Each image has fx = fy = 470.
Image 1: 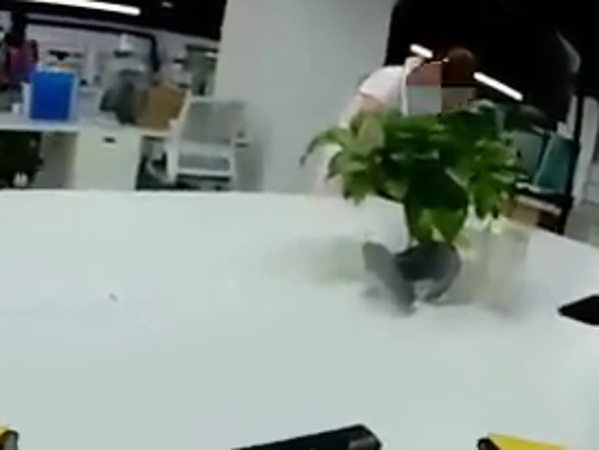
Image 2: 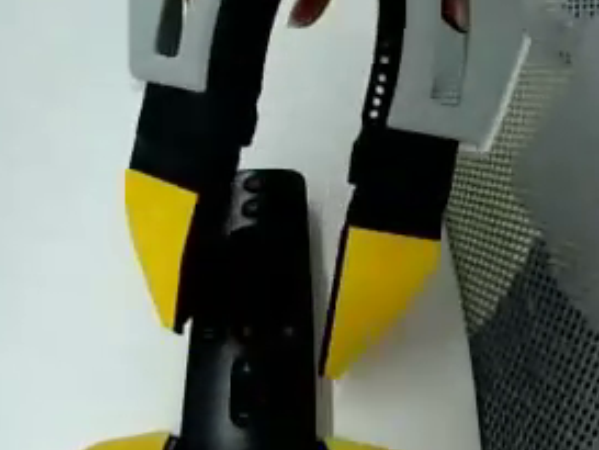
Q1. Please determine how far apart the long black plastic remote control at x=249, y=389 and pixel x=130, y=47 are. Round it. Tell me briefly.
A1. Best guess: 9 centimetres.

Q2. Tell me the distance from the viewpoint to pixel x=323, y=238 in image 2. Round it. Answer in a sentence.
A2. I'd estimate 18 centimetres.

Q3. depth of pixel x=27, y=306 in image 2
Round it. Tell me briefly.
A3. About 15 centimetres from the camera.

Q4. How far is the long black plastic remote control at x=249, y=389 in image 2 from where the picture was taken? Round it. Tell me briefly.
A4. Maybe 12 centimetres.

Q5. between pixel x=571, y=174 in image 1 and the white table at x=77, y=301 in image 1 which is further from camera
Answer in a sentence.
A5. It would be pixel x=571, y=174 in image 1.

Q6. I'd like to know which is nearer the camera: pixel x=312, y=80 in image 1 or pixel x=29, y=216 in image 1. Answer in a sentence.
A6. It looks like pixel x=29, y=216 in image 1 is nearer.

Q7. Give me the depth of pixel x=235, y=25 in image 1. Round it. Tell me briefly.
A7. Around 334 centimetres.

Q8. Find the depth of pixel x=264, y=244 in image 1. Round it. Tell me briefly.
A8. 87 centimetres from the camera.

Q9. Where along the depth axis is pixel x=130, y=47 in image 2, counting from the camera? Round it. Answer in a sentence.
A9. Pixel x=130, y=47 in image 2 sits about 9 centimetres away.

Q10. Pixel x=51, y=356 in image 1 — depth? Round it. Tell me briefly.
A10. 39 centimetres, roughly.

